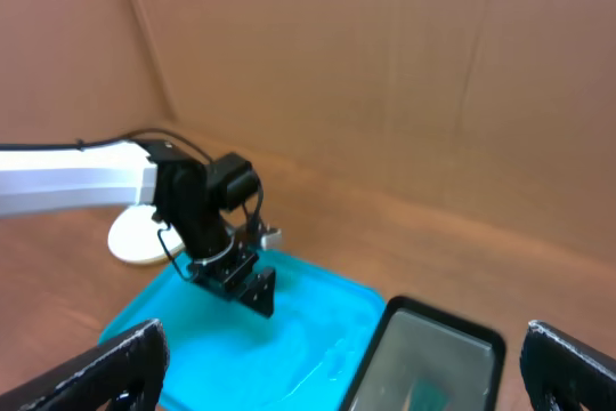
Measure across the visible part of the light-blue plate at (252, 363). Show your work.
Physical size ≈ 45.2 cm
Opposite edges: (103, 332), (374, 329)
Size in the image = √((374 - 103)² + (332 - 329)²) = 271 px
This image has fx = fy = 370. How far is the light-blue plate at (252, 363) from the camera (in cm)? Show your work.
Distance = focal length × physical size / size in the image = 370 × 45.2 / 271 = 61.7 cm
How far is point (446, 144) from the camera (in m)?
0.713
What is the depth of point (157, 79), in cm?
104.5
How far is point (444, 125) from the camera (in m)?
0.691
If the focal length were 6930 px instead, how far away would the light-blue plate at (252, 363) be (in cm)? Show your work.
Distance = focal length × physical size / size in the image = 6930 × 45.2 / 271 = 1155.9 cm
